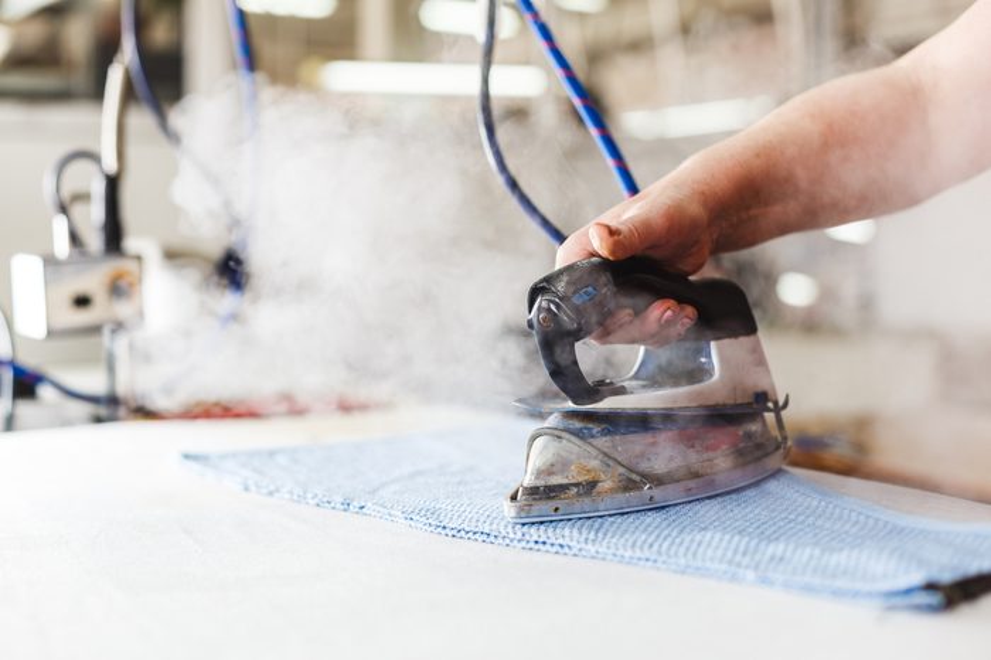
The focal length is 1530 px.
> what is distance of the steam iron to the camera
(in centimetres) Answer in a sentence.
Along the camera's viewing axis, the steam iron is 110.2 cm out.
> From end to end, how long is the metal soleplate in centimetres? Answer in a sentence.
Based on the photo, the length of the metal soleplate is estimated at 19.9 cm.
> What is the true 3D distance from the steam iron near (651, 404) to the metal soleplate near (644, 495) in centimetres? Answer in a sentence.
The steam iron near (651, 404) and the metal soleplate near (644, 495) are 6.6 cm apart.
